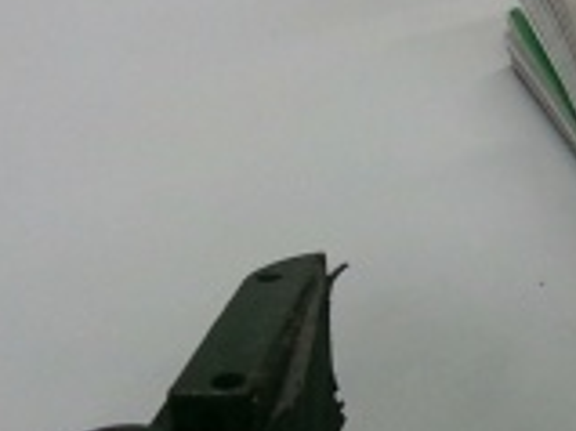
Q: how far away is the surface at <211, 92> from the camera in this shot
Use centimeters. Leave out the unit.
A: 21.0
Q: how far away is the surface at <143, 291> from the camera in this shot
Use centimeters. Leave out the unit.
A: 16.5
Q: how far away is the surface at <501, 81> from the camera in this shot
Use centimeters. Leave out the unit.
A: 18.8
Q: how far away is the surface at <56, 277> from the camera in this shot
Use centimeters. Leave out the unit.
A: 17.3
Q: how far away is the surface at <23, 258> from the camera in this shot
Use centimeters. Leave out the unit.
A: 18.0
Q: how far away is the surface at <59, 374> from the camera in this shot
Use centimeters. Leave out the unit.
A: 15.4
